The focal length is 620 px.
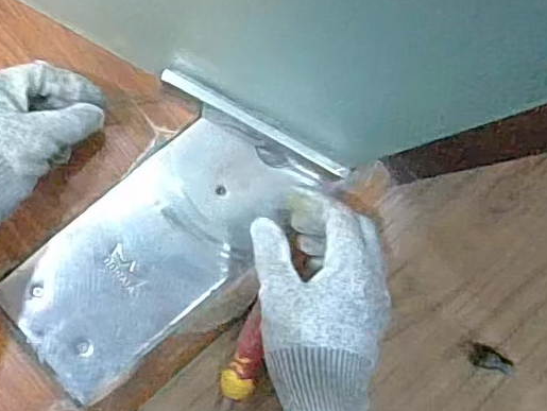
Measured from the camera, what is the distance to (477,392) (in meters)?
0.56

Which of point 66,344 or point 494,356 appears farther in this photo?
point 494,356

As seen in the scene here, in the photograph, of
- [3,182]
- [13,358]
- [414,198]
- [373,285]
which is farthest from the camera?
[414,198]

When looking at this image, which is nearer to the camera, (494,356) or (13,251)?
(13,251)

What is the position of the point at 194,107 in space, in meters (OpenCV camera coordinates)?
(-0.067, -0.082, 0.514)

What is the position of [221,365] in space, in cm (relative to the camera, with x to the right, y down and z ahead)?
(-4.4, 13.3, 51.1)

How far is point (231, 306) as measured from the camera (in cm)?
51.5

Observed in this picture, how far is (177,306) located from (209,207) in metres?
0.09

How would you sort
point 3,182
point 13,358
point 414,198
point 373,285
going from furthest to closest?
point 414,198, point 13,358, point 373,285, point 3,182

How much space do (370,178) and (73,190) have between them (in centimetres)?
25.2

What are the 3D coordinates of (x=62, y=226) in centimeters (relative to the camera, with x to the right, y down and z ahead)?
(-17.1, 1.7, 48.2)

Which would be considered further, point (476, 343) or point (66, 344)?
point (476, 343)

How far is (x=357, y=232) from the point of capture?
1.442ft

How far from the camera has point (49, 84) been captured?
42.5 centimetres

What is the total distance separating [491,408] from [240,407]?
0.735ft

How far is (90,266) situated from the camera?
1.604 feet

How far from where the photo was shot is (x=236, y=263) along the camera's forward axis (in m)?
0.52

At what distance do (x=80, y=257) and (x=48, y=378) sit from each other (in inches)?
3.89

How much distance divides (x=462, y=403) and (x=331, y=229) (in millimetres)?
233

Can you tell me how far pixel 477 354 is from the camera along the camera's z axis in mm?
570

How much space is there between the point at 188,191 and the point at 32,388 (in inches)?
7.89

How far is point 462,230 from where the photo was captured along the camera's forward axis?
22.65 inches

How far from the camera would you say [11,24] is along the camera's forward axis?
0.49 m
